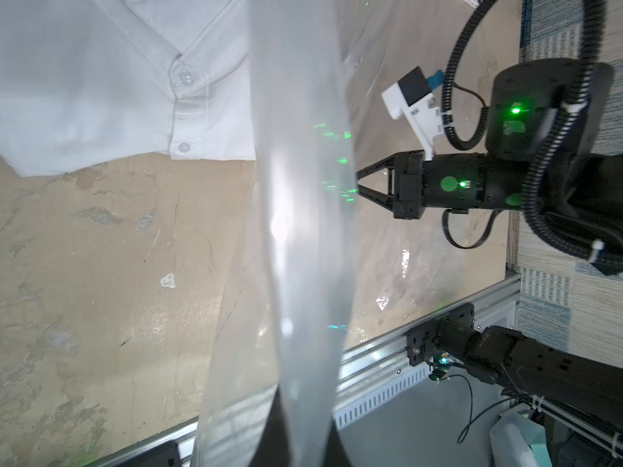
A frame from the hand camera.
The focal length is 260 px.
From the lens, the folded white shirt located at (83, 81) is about 8.0 in away.
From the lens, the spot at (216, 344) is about 13.2 in away.
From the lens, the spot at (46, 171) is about 8.8 in away.
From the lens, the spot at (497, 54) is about 20.5 in away.
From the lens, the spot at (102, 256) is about 10.6 in away.
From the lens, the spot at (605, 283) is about 21.6 in away.
